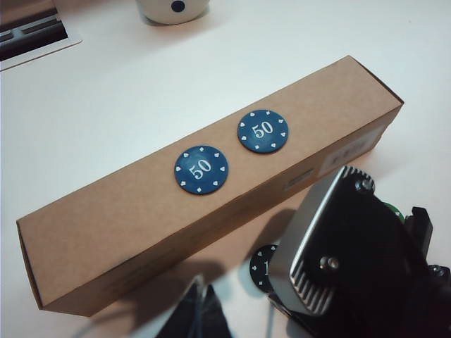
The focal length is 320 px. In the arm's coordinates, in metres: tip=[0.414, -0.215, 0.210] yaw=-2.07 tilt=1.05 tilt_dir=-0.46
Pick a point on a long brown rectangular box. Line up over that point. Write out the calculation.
Long brown rectangular box: at (93, 244)
Going straight down, the gripper lands at: (233, 337)
Offset right in the image ≈ -0.087 m
Offset up in the image ≈ 0.047 m
Image right, in the arm's axes = (cos(yaw), sin(yaw)) = (cos(-2.07), sin(-2.07)) = (-0.479, -0.878)
Image up, in the arm's axes = (-sin(yaw), cos(yaw)) = (0.878, -0.479)
Move = offset right · image right + offset up · image up = -0.087 · (-0.479, -0.878) + 0.047 · (0.878, -0.479) = (0.083, 0.054) m
Target = tip + move = (0.414, -0.215) + (0.083, 0.054) = (0.497, -0.161) m
Length of the move = √(0.083² + 0.054²) = 0.099 m
Lined up to begin with (within 0.02 m)? 0.099 ≥ 0.02, so no
